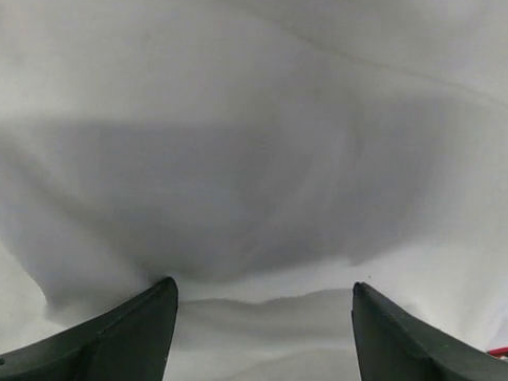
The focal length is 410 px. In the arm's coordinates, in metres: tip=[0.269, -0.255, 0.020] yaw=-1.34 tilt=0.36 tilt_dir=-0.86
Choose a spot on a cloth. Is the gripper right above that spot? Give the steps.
Cloth: pixel (272, 148)
Spot straight below the gripper: (257, 276)
Offset right in the picture ~ 0.006 m
Offset up in the picture ~ 0.052 m
Picture right, in the arm's axes = (cos(yaw), sin(yaw)) = (cos(-1.34), sin(-1.34)) = (0.229, -0.973)
Picture up, in the arm's axes = (-sin(yaw), cos(yaw)) = (0.973, 0.229)
Move = offset right * picture right + offset up * picture up = 0.006 * (0.229, -0.973) + 0.052 * (0.973, 0.229) = (0.052, 0.006) m
Target = tip + move = (0.269, -0.255) + (0.052, 0.006) = (0.321, -0.249) m
Length of the move = sqrt(0.052**2 + 0.006**2) = 0.052 m
Lined up (within 0.02 m)? 0.052 >= 0.02, so no
